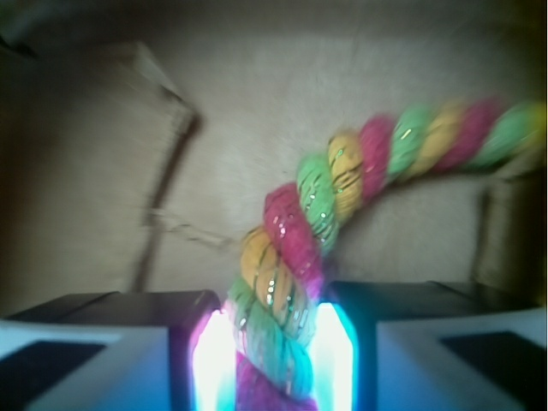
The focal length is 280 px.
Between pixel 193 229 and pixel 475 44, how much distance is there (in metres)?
0.106

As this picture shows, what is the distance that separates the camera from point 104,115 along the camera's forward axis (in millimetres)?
105

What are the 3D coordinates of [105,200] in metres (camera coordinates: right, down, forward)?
(-0.057, -0.003, 0.102)

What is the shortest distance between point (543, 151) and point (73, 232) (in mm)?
158

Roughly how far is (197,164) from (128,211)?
0.030m

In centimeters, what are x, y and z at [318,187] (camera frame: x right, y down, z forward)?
(1.6, -0.6, 7.9)

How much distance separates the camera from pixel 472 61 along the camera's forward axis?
80mm

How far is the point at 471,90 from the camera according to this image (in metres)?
0.081

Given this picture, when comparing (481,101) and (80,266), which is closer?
(481,101)

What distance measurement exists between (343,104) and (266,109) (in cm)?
2.5

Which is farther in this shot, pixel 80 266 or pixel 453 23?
pixel 80 266

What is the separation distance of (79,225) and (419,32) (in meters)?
0.134

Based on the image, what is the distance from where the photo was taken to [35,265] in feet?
0.346

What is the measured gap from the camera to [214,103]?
0.321 feet

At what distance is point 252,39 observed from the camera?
9.5 centimetres

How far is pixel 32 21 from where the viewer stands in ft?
0.334

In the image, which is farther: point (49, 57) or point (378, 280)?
point (49, 57)

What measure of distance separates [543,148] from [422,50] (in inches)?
1.81

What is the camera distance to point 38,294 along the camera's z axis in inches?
4.10

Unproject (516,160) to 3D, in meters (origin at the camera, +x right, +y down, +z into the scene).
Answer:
(0.075, -0.014, 0.076)

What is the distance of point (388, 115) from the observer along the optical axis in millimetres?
86
